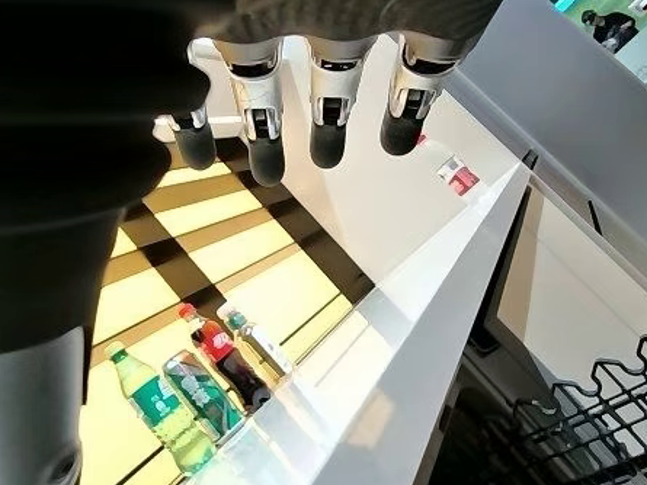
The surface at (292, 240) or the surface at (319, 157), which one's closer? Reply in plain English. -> Should be the surface at (319, 157).
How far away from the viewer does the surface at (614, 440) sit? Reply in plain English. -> I'd say 415 mm.
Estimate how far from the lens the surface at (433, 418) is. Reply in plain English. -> I'd say 252 mm.
